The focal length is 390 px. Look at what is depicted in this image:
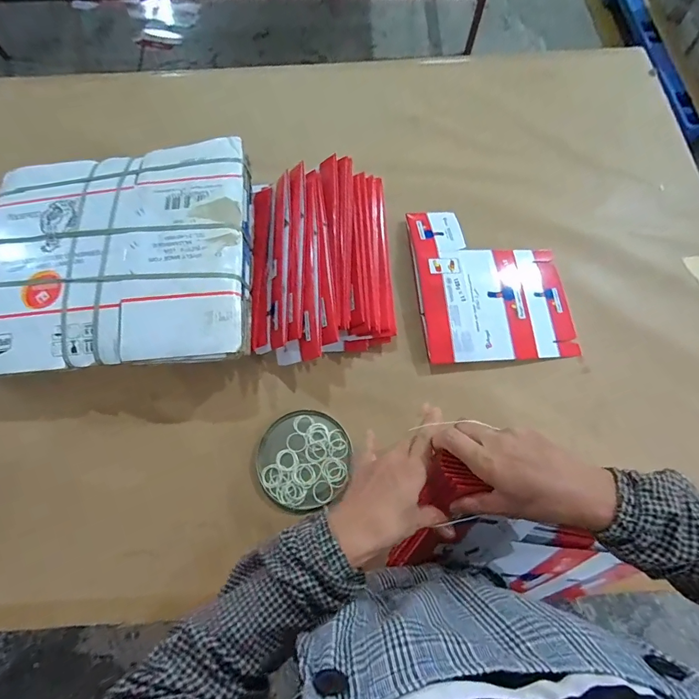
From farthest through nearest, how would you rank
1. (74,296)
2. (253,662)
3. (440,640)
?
1. (74,296)
2. (253,662)
3. (440,640)

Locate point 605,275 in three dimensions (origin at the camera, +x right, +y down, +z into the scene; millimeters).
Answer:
(542, -156, 840)

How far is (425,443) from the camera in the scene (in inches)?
15.25

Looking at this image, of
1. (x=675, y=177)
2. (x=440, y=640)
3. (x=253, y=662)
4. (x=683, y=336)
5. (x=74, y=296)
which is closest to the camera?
(x=440, y=640)

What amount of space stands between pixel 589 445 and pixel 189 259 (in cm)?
79.4

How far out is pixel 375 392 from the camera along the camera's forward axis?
0.746 m

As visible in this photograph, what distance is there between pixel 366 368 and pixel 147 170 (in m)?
0.582

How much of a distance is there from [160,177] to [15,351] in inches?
16.22

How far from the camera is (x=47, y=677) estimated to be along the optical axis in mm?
1259

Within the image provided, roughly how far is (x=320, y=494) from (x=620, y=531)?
19.01 inches

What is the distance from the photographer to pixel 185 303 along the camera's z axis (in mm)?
672

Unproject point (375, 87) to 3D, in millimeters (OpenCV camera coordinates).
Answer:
(63, -641, 973)

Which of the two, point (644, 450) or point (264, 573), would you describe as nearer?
point (264, 573)

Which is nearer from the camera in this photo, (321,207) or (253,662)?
(253,662)

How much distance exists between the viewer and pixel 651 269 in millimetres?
835

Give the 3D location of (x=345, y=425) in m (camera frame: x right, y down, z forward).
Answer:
(-0.008, 0.141, 0.724)

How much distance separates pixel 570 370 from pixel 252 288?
636 mm

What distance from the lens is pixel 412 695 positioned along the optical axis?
21.2 cm

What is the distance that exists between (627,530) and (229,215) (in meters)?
0.723

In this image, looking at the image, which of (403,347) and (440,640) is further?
(403,347)

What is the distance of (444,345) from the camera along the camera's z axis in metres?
0.747

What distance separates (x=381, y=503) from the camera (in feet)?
1.137

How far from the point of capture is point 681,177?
0.912 meters
